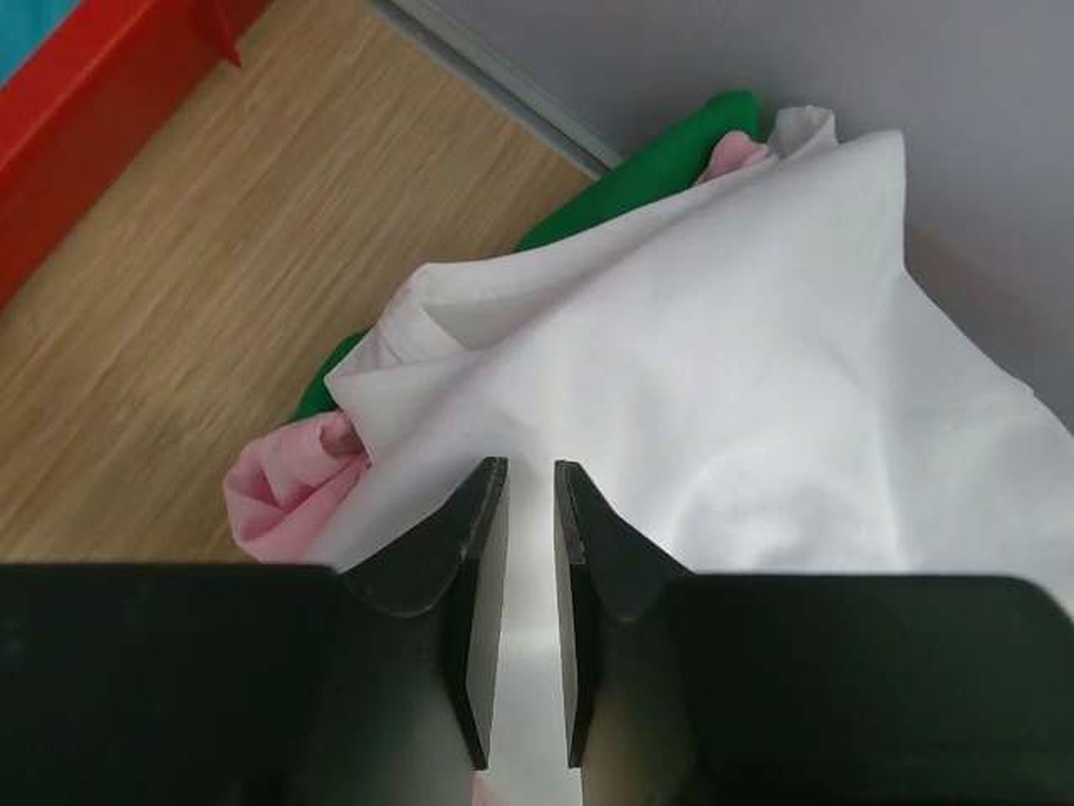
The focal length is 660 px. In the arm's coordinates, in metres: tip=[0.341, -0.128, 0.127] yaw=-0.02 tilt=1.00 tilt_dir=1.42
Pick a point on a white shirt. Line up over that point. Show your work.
White shirt: pixel (755, 387)
Where the gripper would land: (514, 481)
Error right in the picture ≈ 0.072 m
Error up in the picture ≈ 0.026 m
Picture right, in the arm's axes = (cos(yaw), sin(yaw)) = (cos(-0.02), sin(-0.02)) = (1.000, -0.020)
Picture up, in the arm's axes = (-sin(yaw), cos(yaw)) = (0.020, 1.000)
Move = error right × picture right + error up × picture up = 0.072 × (1.000, -0.020) + 0.026 × (0.020, 1.000) = (0.073, 0.025) m
Target = tip + move = (0.341, -0.128) + (0.073, 0.025) = (0.414, -0.103) m
Length of the move = √(0.073² + 0.025²) = 0.077 m
Lined up to begin with (within 0.02 m)? 0.077 ≥ 0.02, so no
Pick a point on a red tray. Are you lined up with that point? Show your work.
Red tray: pixel (101, 101)
Where the gripper would land: (514, 481)
Error right in the picture ≈ -0.119 m
Error up in the picture ≈ 0.111 m
Picture right, in the arm's axes = (cos(yaw), sin(yaw)) = (cos(-0.02), sin(-0.02)) = (1.000, -0.020)
Picture up, in the arm's axes = (-sin(yaw), cos(yaw)) = (0.020, 1.000)
Move = error right × picture right + error up × picture up = -0.119 × (1.000, -0.020) + 0.111 × (0.020, 1.000) = (-0.117, 0.113) m
Target = tip + move = (0.341, -0.128) + (-0.117, 0.113) = (0.224, -0.015) m
Length of the move = √((-0.117)² + 0.113²) = 0.163 m
Lined up (within 0.02 m)? 0.163 ≥ 0.02, so no
